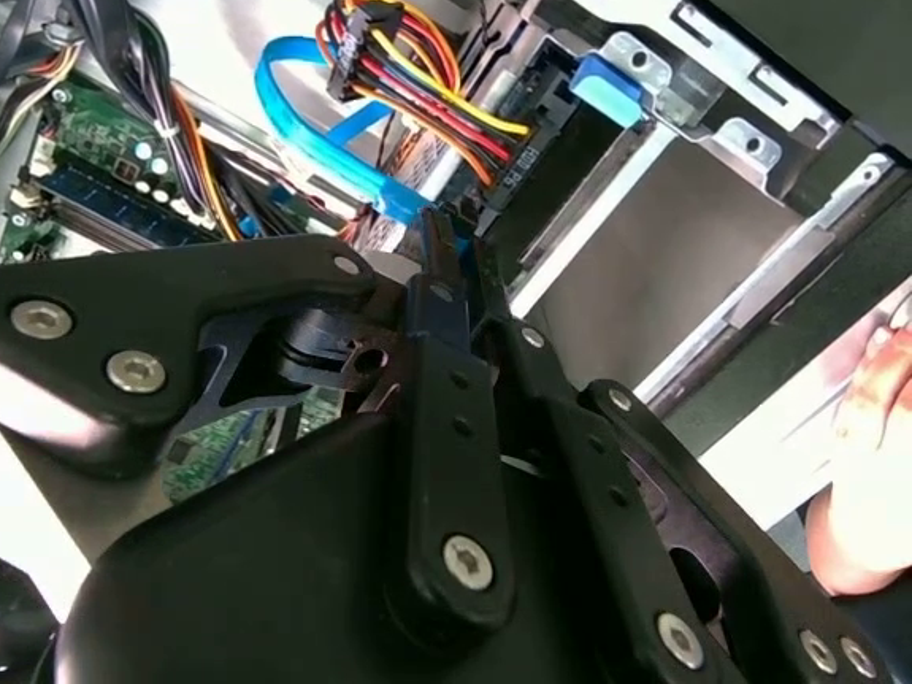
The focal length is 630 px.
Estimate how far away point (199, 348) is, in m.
0.090
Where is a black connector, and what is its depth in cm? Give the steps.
Location: (378, 16)
Edges: (336, 99), (384, 2)
Span in pixels = √((384 − 336)² + (99 − 2)²) = 108 px
Actual span ≈ 2.5 cm
Distance = focal length × actual span / span in pixels = 630 × 2.5 / 108 = 14.6 cm
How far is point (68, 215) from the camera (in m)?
0.297
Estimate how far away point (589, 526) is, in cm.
7.9
